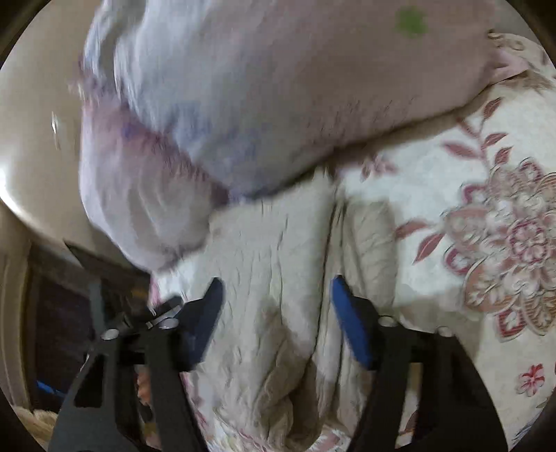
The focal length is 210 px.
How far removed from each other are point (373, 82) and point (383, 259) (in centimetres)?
14.7

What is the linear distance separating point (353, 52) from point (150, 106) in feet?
0.692

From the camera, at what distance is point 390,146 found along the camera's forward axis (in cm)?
18.5

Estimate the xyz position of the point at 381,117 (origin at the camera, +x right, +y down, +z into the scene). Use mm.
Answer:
(100, -108, 169)

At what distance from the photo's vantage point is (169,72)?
0.137 metres

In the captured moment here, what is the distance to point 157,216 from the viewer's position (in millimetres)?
348

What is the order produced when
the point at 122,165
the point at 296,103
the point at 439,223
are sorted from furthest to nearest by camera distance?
the point at 122,165 > the point at 296,103 > the point at 439,223

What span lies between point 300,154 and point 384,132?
10.0 centimetres

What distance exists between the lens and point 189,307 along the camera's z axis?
8.7cm

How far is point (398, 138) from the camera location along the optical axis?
17.9 centimetres

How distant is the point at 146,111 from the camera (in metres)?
0.191

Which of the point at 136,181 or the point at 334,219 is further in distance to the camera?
the point at 136,181

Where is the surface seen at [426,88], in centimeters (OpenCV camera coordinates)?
(13.6, -12.9, 12.8)

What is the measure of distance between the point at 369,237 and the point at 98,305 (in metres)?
0.395

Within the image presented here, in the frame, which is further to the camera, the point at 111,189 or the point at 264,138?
the point at 111,189

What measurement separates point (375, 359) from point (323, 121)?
0.197m

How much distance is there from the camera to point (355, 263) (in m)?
0.168

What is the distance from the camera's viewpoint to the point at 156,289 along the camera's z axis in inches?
24.46

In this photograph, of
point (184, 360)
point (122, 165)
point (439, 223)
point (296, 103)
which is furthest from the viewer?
point (122, 165)

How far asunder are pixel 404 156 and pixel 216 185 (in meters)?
0.278

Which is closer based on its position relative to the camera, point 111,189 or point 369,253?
point 369,253

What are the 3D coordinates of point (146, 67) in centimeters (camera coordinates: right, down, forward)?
(-12.5, -15.6, 13.4)

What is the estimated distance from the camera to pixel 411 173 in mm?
161
